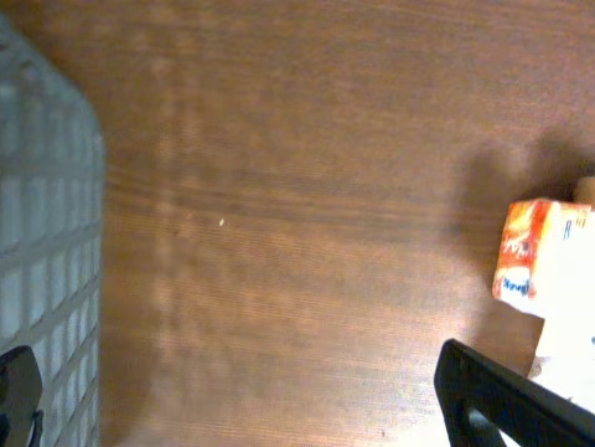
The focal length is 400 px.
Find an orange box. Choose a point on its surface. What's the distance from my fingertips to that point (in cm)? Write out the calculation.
Where the fingertips would meet: pixel (236, 367), depth ≈ 9.5 cm
Orange box: pixel (546, 222), depth ≈ 26.5 cm
Forward = object depth - fingertip depth = 26.5 - 9.5 = 17.0 cm
Right of the fingertips ≈ 20.4 cm
Down from the fingertips ≈ -3.5 cm
Straight-line distance = √(forward² + right² + down²) = √(17.0² + 20.4² + (-3.5)²) = 26.8 cm
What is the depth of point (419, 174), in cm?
31.3
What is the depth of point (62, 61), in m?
0.320
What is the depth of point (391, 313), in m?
0.321
